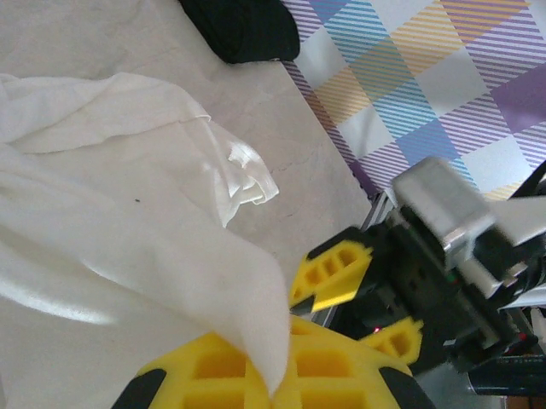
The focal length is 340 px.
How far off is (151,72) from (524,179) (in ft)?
2.104

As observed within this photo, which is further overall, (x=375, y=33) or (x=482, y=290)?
(x=375, y=33)

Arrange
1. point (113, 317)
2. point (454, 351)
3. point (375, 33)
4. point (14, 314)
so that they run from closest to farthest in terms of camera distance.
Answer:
point (454, 351), point (14, 314), point (113, 317), point (375, 33)

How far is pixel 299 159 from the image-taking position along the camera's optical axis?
1.788ft

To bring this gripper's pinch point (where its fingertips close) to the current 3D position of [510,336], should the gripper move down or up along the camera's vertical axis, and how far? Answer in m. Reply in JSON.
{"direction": "down", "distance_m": 0.029}

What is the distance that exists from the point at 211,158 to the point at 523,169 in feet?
1.835

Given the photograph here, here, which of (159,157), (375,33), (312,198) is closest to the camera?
(159,157)

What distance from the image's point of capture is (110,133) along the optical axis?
32.7cm

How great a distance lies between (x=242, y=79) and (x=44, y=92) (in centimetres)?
28.9

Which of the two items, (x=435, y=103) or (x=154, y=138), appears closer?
(x=154, y=138)

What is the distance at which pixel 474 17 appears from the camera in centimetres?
52.1

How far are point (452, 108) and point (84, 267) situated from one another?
2.047 feet

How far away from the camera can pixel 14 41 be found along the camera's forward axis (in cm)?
29.6

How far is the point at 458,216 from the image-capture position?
136 mm

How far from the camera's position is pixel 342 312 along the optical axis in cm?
47.1

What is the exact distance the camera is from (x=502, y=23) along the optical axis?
1.673ft

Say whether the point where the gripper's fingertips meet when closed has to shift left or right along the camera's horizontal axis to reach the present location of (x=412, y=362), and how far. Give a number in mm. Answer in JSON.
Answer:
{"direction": "right", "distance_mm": 70}

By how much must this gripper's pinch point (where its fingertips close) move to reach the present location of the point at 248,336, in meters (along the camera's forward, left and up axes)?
(-0.017, 0.005, 0.005)

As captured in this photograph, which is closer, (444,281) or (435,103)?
(444,281)

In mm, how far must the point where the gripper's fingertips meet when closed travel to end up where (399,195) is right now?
93

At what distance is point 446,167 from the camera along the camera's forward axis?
148mm

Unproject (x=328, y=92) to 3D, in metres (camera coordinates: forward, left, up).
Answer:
(0.685, -0.124, 0.232)

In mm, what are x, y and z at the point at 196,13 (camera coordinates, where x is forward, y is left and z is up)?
(469, 101, 272)

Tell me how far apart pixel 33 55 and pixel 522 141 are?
2.315 feet

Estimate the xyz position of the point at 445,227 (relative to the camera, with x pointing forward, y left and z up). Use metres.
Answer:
(0.137, -0.073, -0.009)

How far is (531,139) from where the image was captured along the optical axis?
1.848 ft

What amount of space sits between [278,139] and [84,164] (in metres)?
0.298
